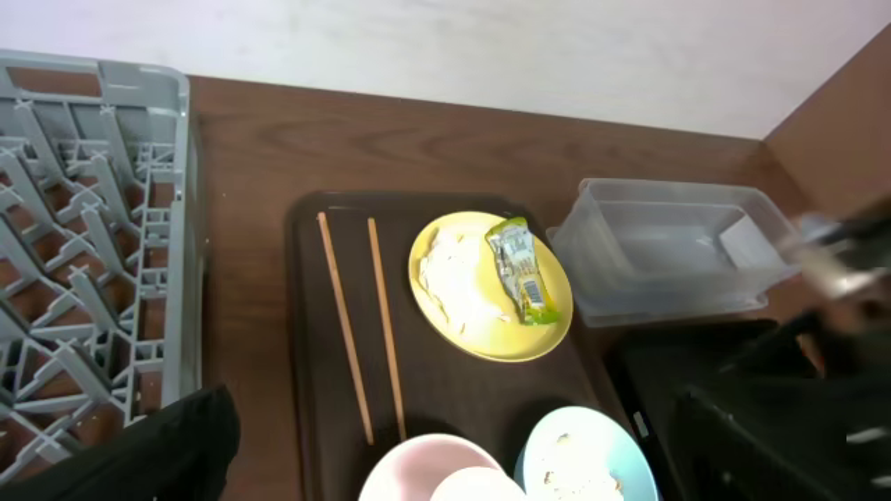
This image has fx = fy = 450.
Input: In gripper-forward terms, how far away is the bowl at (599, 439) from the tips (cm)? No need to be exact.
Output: About 22 cm, forward only.
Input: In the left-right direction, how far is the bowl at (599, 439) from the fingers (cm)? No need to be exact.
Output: Roughly 14 cm to the right for the bowl at (599, 439).
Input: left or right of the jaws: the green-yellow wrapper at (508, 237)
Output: Right, no doubt.
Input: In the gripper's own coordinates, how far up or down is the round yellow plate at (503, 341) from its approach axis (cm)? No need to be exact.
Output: For the arm to point straight at the round yellow plate at (503, 341), its up/down shift in the end effector's frame is 21 cm down.
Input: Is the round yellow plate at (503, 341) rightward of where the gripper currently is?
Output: yep
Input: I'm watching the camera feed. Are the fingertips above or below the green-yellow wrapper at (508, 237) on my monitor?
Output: The fingertips appear below the green-yellow wrapper at (508, 237) in the image.
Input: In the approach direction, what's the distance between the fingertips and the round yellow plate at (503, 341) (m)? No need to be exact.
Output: I'd say 0.30 m.
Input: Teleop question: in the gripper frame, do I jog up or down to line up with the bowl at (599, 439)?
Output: In the end effector's frame, pointing straight at the bowl at (599, 439) requires the gripper to move down.
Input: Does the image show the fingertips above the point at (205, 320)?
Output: Nope.
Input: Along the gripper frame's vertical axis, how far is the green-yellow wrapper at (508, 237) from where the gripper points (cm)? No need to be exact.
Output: The up/down move of the end effector in its own frame that lines it up with the green-yellow wrapper at (508, 237) is 14 cm down.
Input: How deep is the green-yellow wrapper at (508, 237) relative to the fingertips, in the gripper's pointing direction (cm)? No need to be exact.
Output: Around 39 cm forward.
